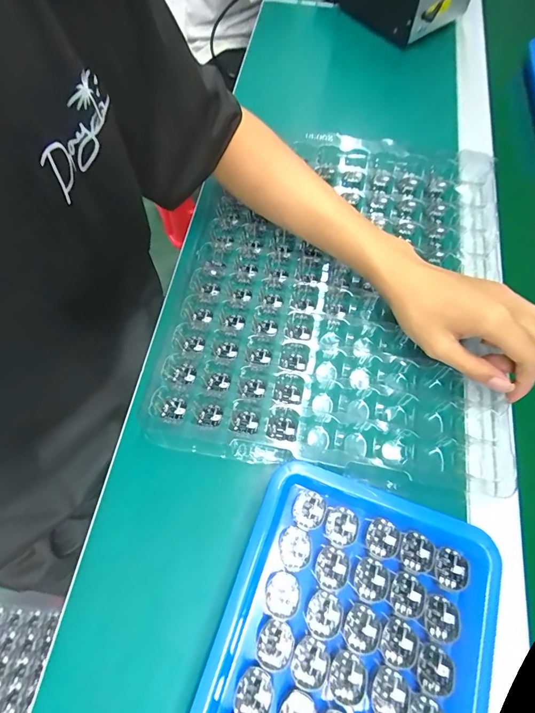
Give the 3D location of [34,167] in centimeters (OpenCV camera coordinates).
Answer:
(-11.6, -9.4, 17.8)

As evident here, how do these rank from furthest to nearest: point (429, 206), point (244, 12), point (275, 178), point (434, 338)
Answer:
point (244, 12) → point (429, 206) → point (275, 178) → point (434, 338)

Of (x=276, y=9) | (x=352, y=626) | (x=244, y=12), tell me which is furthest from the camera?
(x=244, y=12)

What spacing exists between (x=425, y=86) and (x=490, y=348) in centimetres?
40.5

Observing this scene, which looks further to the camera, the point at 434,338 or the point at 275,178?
the point at 275,178

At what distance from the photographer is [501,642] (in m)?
0.24

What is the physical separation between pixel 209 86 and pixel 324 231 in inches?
5.72

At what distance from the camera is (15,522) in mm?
285

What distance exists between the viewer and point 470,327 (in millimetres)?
278

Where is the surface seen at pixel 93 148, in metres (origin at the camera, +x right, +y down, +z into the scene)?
(-0.107, -0.128, 0.219)

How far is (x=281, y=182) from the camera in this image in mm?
322

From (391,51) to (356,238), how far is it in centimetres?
36.4

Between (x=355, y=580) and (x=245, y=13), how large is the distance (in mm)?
919

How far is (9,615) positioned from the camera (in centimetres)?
57.7

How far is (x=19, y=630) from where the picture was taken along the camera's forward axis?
57.2cm

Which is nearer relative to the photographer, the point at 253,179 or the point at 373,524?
the point at 373,524

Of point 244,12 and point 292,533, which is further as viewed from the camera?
point 244,12

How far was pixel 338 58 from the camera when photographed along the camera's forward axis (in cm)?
51.2

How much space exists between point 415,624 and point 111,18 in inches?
16.83

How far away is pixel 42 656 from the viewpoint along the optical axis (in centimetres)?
56.2

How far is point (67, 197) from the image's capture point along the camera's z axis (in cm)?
20.6

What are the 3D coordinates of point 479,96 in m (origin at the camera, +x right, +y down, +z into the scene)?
(0.287, -0.353, 0.482)

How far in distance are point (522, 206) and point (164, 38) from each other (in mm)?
557
